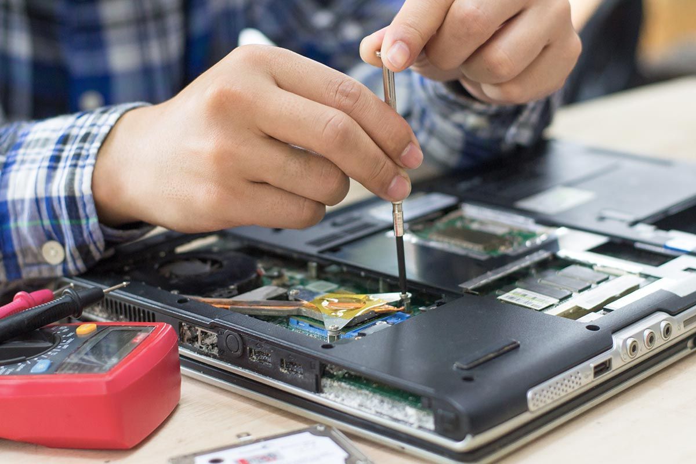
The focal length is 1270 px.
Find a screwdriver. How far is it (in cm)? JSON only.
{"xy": [397, 204], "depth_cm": 62.9}
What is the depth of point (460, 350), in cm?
55.3
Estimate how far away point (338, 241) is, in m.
0.700
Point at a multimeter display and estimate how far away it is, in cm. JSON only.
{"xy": [104, 351], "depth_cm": 56.3}
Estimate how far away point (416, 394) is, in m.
0.528
